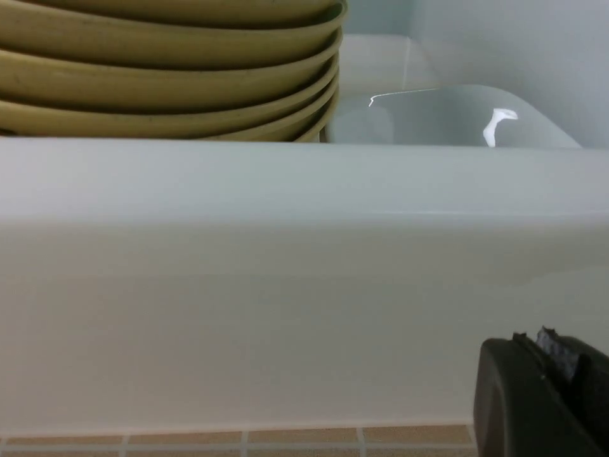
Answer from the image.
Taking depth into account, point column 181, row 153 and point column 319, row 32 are 9.9 cm apart.
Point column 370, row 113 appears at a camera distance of 32.0 cm.
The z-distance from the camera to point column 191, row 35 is 18.6 cm.
